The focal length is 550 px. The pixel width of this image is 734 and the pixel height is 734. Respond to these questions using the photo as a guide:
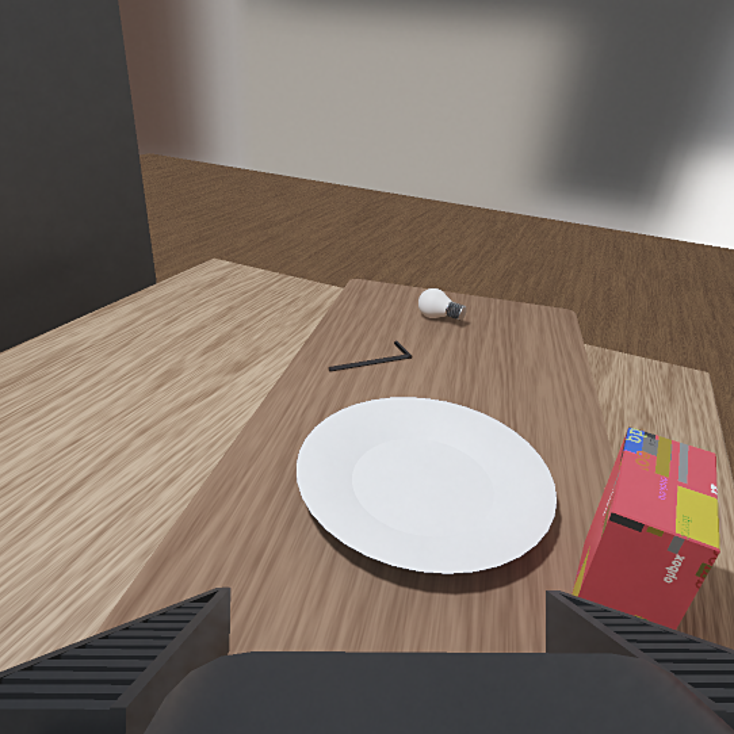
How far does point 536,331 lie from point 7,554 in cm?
50.3

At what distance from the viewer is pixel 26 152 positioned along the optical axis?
580mm

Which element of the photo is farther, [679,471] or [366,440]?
[366,440]

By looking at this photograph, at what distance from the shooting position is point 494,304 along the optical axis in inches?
25.64

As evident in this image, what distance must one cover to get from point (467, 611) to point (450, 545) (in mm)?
37

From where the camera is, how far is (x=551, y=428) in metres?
0.44

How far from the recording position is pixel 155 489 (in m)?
0.35

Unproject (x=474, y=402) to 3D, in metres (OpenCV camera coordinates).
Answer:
(0.091, 0.030, 0.462)

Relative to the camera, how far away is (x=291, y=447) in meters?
0.40

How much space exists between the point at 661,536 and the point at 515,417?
0.22 m

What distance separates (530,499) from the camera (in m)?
0.35

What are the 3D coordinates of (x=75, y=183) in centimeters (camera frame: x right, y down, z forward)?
(-34.3, -21.6, 64.3)

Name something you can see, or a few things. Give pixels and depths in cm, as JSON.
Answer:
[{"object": "hex key", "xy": [375, 360], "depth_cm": 50.6}, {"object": "plate", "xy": [425, 485], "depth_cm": 36.4}, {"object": "bulb", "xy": [439, 305], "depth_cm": 58.3}, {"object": "box", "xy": [653, 530], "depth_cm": 22.9}]

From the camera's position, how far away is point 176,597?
0.28 metres

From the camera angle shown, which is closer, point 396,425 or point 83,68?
point 396,425

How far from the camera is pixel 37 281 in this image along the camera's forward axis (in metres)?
0.63

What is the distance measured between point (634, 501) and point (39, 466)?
1.172 feet

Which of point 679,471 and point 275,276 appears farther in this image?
point 275,276
